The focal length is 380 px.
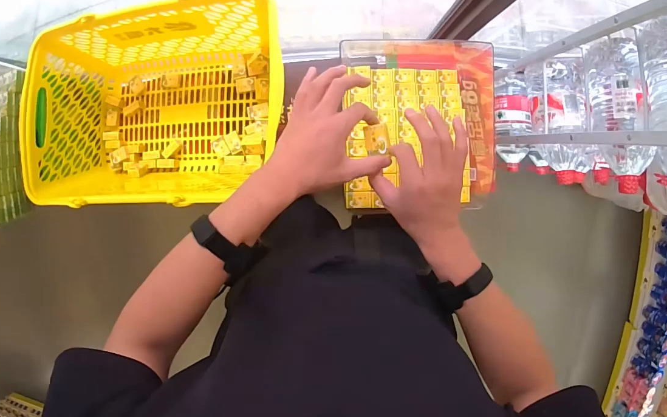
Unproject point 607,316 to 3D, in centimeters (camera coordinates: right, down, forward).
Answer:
(146.4, 58.0, 155.2)

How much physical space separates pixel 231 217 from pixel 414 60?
0.49 meters

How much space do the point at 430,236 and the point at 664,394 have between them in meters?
1.67

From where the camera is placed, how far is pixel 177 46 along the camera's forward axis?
623mm

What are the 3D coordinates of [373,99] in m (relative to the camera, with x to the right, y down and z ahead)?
(0.070, -0.194, 0.641)

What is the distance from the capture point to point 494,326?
1.199 feet

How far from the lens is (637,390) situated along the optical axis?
1.18 metres

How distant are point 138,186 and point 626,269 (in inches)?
80.05

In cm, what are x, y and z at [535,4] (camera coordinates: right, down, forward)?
(75.1, -78.8, 111.3)

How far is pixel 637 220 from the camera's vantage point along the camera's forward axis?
1316 millimetres

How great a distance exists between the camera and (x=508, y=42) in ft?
4.01

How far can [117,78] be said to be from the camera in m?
0.70

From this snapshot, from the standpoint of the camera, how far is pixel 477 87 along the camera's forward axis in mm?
667

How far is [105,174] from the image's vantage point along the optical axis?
677mm

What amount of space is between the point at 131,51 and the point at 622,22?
93.5cm

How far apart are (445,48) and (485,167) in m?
0.25

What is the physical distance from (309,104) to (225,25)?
0.937ft

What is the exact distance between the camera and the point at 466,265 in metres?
0.41
